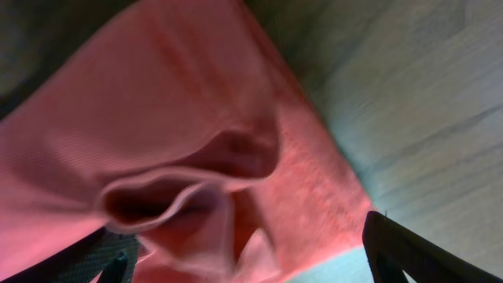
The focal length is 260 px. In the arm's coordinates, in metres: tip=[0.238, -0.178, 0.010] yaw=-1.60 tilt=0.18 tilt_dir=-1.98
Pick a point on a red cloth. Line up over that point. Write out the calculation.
Red cloth: pixel (167, 145)
Spot straight below the gripper: (240, 193)
Gap right in the image ~ -0.027 m
Gap up in the image ~ 0.031 m
Image right, in the arm's axes = (cos(yaw), sin(yaw)) = (cos(-1.60), sin(-1.60)) = (-0.029, -1.000)
Image up, in the arm's axes = (-sin(yaw), cos(yaw)) = (1.000, -0.029)
Move = gap right * image right + gap up * image up = -0.027 * (-0.029, -1.000) + 0.031 * (1.000, -0.029) = (0.032, 0.026) m
Goal = tip + move = (0.238, -0.178) + (0.032, 0.026) = (0.270, -0.152) m
Length of the move = sqrt(0.032**2 + 0.026**2) = 0.041 m
Lined up already (within 0.02 m)? 0.041 >= 0.02, so no
